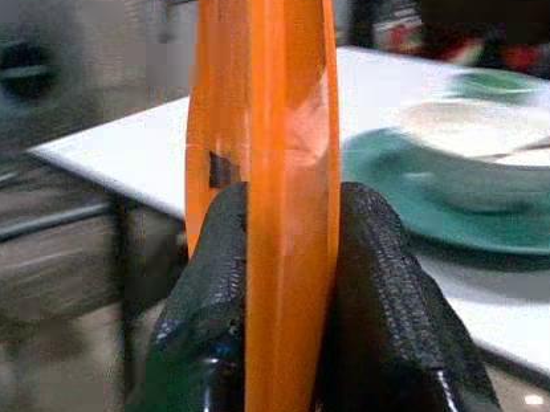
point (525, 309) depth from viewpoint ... 37.0 cm.
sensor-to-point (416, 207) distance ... 43.2 cm.
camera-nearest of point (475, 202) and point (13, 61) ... Point (475, 202).
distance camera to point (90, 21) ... 89.2 cm.
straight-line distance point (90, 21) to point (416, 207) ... 70.2 cm.
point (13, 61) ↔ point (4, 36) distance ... 4.1 cm.
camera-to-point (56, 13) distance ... 85.0 cm.
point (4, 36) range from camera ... 81.8 cm.
